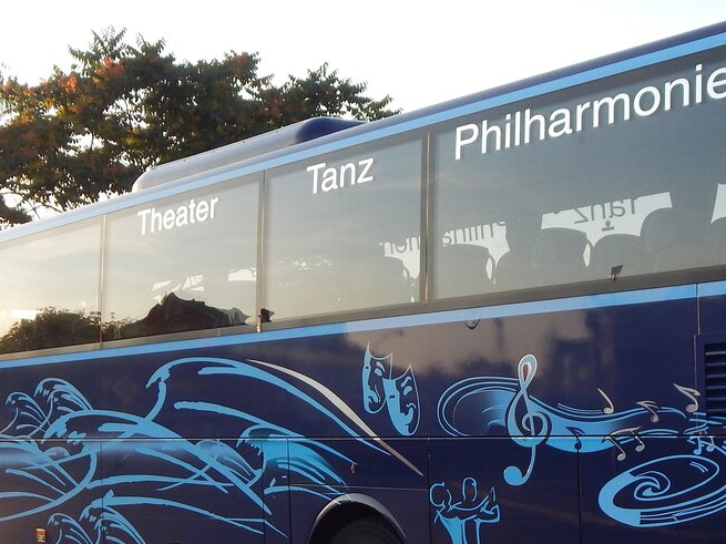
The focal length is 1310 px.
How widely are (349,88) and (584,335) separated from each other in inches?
795

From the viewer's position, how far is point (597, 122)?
664 cm

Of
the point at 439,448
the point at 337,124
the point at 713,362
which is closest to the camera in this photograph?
the point at 713,362

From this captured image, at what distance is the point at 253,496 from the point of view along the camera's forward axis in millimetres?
8812

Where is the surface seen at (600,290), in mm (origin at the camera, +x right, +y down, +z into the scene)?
(1168, 91, 6397)

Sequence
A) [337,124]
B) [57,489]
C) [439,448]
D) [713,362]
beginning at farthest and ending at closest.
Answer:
1. [57,489]
2. [337,124]
3. [439,448]
4. [713,362]

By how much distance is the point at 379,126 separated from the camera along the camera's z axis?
26.9 ft

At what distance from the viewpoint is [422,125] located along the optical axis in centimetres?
781

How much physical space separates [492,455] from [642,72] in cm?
215

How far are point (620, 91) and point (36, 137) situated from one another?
19935 millimetres

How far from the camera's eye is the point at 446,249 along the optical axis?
7.42 m

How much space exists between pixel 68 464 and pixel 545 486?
18.4 feet

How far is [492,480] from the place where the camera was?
6938 millimetres

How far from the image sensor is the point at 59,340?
1120 centimetres

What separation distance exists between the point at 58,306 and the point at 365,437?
4.38 m

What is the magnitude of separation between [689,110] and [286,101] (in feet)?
64.1

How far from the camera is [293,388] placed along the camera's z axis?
844 cm

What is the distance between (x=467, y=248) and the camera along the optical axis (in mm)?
7284

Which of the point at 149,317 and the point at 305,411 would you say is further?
the point at 149,317

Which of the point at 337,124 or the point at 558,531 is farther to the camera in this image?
the point at 337,124

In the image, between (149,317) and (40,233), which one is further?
(40,233)

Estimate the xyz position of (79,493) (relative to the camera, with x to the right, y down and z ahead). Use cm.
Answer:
(-233, 183, 1092)

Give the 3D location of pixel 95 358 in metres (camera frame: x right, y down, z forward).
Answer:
(-2.12, 0.70, 10.64)
